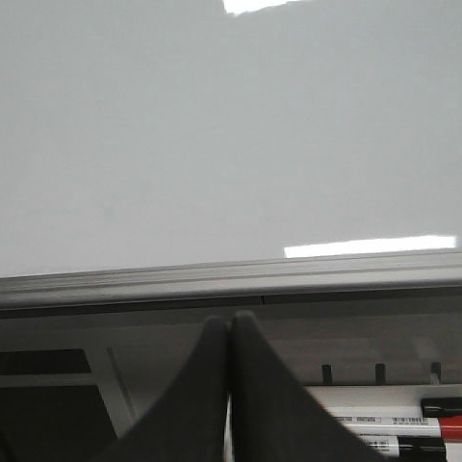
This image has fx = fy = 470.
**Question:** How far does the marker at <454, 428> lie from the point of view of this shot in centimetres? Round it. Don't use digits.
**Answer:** Thirty-three centimetres

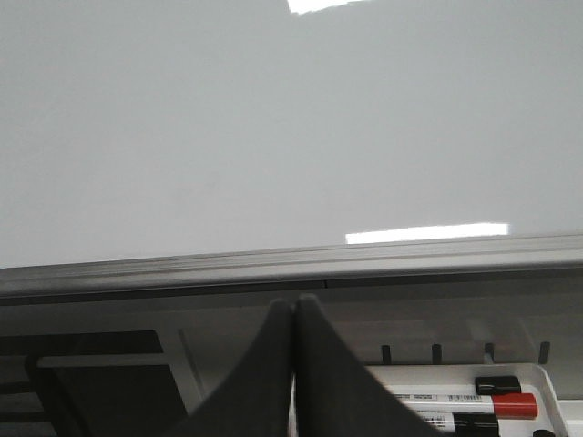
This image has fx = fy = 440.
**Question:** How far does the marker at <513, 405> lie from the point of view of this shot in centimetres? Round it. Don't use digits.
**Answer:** Thirty-three centimetres

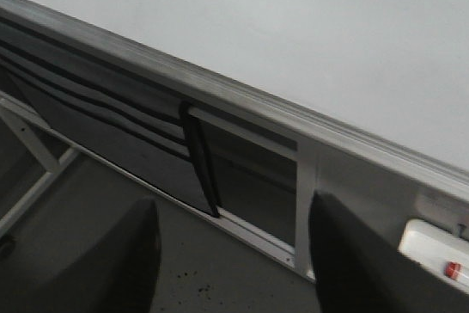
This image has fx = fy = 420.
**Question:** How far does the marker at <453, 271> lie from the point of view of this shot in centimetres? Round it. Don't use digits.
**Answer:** Thirty-six centimetres

